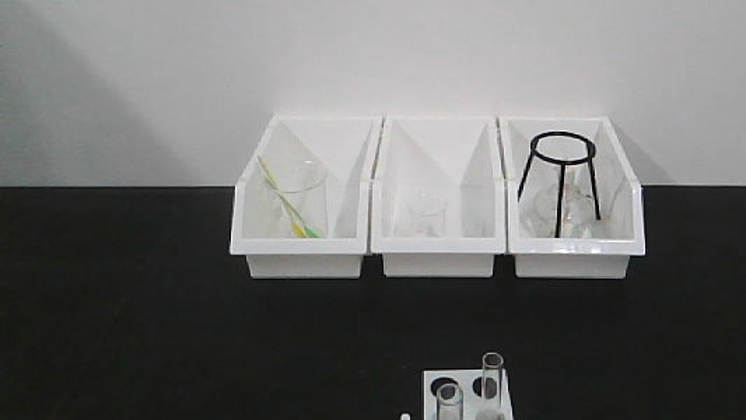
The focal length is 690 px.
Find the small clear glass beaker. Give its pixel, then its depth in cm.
(428, 210), 93.3 cm
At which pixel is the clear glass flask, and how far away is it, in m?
(577, 196), 0.881 m
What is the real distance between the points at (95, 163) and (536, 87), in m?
0.65
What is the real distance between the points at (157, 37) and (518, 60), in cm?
48.8
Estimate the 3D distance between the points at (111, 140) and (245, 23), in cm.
27.8
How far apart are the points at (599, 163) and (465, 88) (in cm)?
21.0
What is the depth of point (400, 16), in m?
0.91
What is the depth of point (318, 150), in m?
0.97
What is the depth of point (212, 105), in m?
0.96
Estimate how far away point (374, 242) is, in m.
0.79
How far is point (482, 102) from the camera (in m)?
0.96
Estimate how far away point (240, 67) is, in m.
0.93
